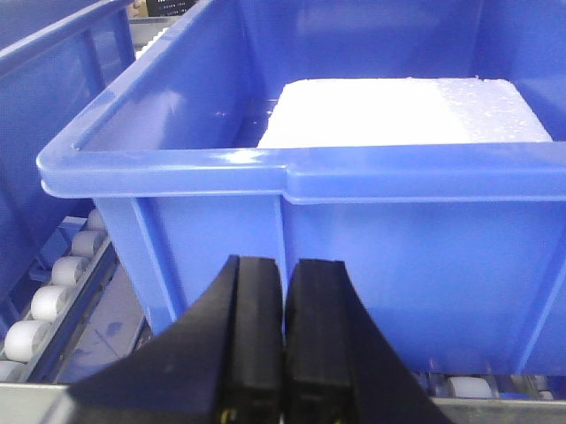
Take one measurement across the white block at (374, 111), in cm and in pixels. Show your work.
Real size ≈ 23.7 cm
Opposite edges: (272, 114), (529, 107)
Size in the image = sqrt((529 - 272)^2 + (114 - 107)^2) = 257 px
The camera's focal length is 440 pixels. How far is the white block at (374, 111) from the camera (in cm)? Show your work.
Distance from the camera = focal length * real size / size in the image = 440 * 23.7 / 257 = 40.6 cm
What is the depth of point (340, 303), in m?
0.092
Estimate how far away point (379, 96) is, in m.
0.445
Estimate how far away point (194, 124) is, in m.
0.376
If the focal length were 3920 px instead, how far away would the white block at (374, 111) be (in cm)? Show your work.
Distance from the camera = focal length * real size / size in the image = 3920 * 23.7 / 257 = 361.5 cm
